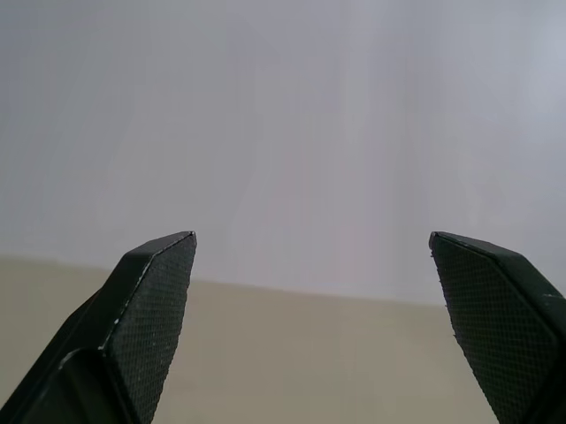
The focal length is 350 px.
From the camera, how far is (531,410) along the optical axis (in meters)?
0.063

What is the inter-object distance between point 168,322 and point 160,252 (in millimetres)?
18

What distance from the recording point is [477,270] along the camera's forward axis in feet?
0.259

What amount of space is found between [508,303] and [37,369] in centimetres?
8.5

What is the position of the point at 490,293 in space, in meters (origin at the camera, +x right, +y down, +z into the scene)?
(0.045, 0.018, 0.074)

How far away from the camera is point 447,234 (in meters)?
0.100

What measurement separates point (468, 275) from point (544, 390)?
2.8 centimetres

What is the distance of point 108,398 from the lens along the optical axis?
0.061 meters

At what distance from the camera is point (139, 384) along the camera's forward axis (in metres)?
0.066

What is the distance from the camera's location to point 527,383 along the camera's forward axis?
0.206 feet

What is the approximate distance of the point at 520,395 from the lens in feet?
0.213

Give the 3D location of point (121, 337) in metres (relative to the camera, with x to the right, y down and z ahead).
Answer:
(-0.028, 0.022, 0.060)

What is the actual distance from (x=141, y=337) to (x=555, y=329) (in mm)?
74

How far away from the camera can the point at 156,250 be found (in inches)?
3.02

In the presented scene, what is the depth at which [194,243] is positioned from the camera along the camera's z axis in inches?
4.12

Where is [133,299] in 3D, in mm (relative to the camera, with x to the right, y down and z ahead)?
(-28, 16, 64)

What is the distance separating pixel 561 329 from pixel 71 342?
0.082 meters

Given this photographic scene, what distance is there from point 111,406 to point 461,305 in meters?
0.080
